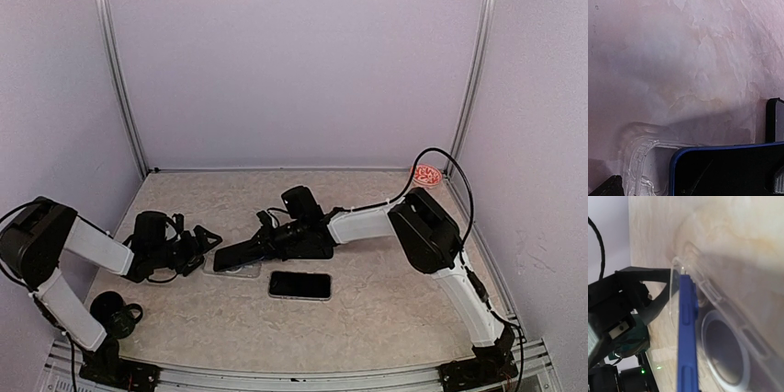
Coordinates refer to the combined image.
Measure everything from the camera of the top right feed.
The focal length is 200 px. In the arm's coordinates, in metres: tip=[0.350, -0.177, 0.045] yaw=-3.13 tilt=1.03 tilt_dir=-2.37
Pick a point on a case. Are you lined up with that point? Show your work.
Case: pixel (637, 158)
Where the gripper would land if it went straight down: (672, 178)
Gap right in the picture: about -0.016 m
Gap up in the picture: about 0.013 m
Picture right, in the arm's axes = (cos(yaw), sin(yaw)) = (cos(-3.13), sin(-3.13)) = (-1.000, -0.012)
Picture up, in the arm's axes = (-sin(yaw), cos(yaw)) = (0.012, -1.000)
Move = gap right * picture right + gap up * picture up = -0.016 * (-1.000, -0.012) + 0.013 * (0.012, -1.000) = (0.016, -0.013) m
Target = tip + move = (0.350, -0.177) + (0.016, -0.013) = (0.366, -0.190) m
Distance to move = sqrt(0.016^2 + (-0.013)^2) = 0.021 m
Lined up (within 0.02 m)? 0.021 >= 0.02, so no
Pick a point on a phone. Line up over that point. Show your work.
Phone: pixel (731, 178)
Where the gripper would land if it went straight down: (672, 178)
Gap right in the picture: about 0.040 m
Gap up in the picture: about -0.006 m
Picture right, in the arm's axes = (cos(yaw), sin(yaw)) = (cos(-3.13), sin(-3.13)) = (-1.000, -0.012)
Picture up, in the arm's axes = (-sin(yaw), cos(yaw)) = (0.012, -1.000)
Move = gap right * picture right + gap up * picture up = 0.040 * (-1.000, -0.012) + (-0.006) * (0.012, -1.000) = (-0.040, 0.006) m
Target = tip + move = (0.350, -0.177) + (-0.040, 0.006) = (0.310, -0.171) m
Distance to move = sqrt((-0.040)^2 + 0.006^2) = 0.040 m
Lined up already (within 0.02 m)? 0.040 >= 0.02, so no
